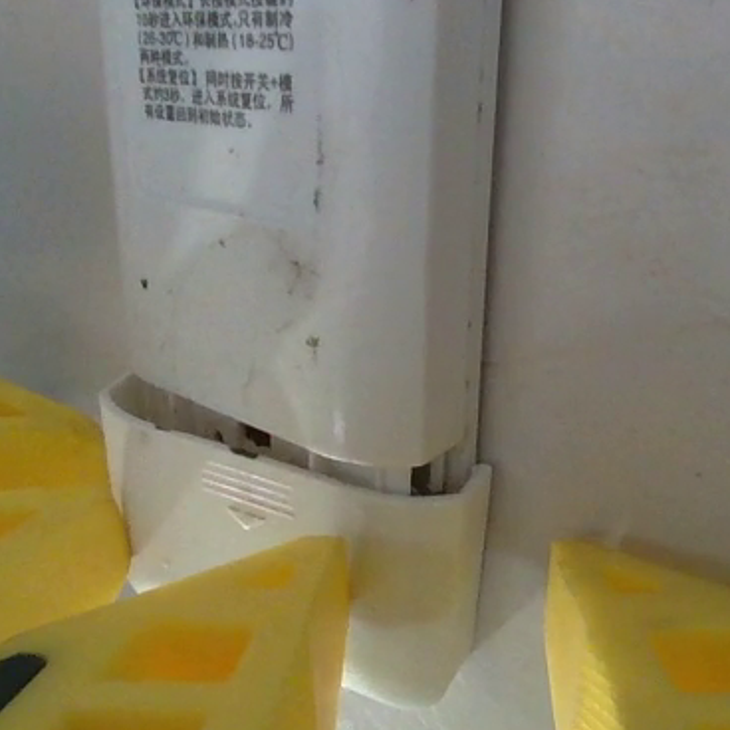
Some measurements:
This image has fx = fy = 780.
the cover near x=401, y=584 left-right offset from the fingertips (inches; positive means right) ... -0.2
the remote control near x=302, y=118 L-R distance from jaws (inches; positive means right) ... -0.6
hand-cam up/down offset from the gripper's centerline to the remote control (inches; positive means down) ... -2.1
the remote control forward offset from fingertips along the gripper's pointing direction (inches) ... 0.4
